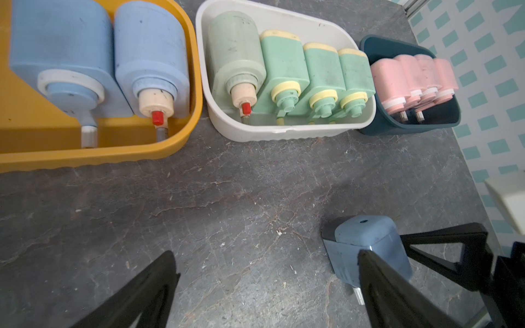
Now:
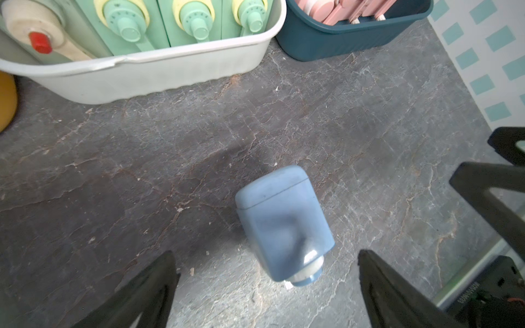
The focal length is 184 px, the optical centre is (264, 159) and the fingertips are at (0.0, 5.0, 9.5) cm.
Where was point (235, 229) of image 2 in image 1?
[314, 257]
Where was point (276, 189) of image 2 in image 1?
[382, 234]
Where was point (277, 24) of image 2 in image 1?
[370, 117]
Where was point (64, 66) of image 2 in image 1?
[259, 128]
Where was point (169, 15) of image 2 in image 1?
[306, 98]
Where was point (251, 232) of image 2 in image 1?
[355, 264]
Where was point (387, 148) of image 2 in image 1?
[416, 215]
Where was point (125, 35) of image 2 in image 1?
[285, 109]
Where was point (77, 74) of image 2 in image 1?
[262, 133]
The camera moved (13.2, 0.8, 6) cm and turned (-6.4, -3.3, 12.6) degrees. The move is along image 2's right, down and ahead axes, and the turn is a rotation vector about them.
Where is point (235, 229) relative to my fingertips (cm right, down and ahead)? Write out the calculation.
In image 1: (314, 257)
Lens distortion: small
Corrected for the turn = (314, 257) rotated by (6.4, 3.3, -12.6) degrees = (340, 220)
Shift in x = 340 - 235 = 105 px
Pixels from centre = 340 - 264 = 76 px
Depth = (focal length × move right - pixels from centre × move ahead) / shift = (184 × 13.2 - 76 × 6) / 105 = (2428.8 - 456) / 105 = 1972.8 / 105 = 18.8 cm
Right of the camera ≈ -3.0 cm
Down from the camera ≈ 6.8 cm
From the fingertips = (right, down, depth) - fingertips = (-3.0, 6.8, 18.8) - (0.0, 5.0, 9.5) = (-3.0, 1.8, 9.3) cm
Between the fingers? no
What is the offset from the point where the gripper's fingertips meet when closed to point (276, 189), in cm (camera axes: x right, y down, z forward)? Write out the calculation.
In image 1: (382, 234)
Lens distortion: small
Corrected for the turn = (382, 234) rotated by (6.4, 3.3, -12.6) degrees = (405, 185)
Shift in x = 405 - 276 = 129 px
Pixels from centre = 405 - 264 = 141 px
Depth = (focal length × move right - pixels from centre × move ahead) / shift = (184 × 13.2 - 141 × 6) / 129 = (2428.8 - 846) / 129 = 1582.8 / 129 = 12.3 cm
Right of the camera = (x - centre x) × depth / focal length = (276 - 264) × 12.3 / 184 = 0.8 cm
Down from the camera = (y - centre y) × depth / focal length = (189 - 159) × 12.3 / 184 = 2.0 cm
From the fingertips = (right, down, depth) - fingertips = (0.8, 2.0, 12.3) - (0.0, 5.0, 9.5) = (0.8, -3.0, 2.8) cm
Between the fingers? no
